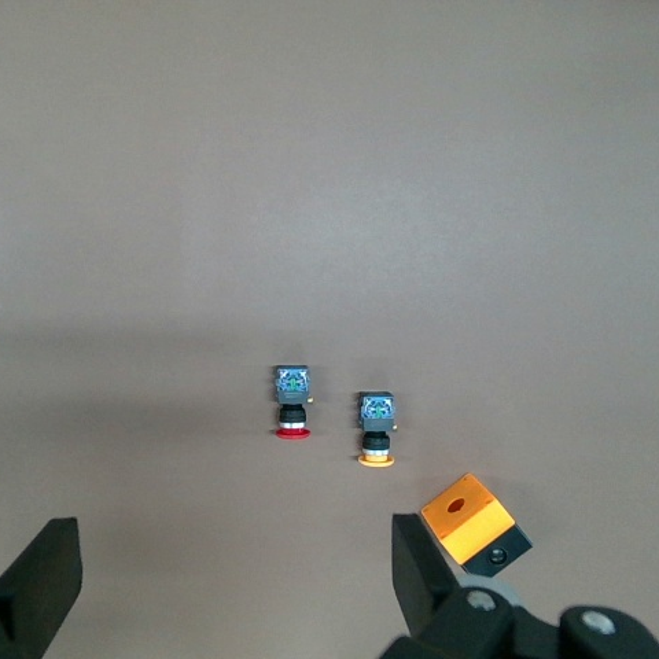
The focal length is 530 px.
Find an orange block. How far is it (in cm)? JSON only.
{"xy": [467, 518], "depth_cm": 53.4}
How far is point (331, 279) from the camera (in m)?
0.577
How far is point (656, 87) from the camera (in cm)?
55.5
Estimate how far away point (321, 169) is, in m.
0.565
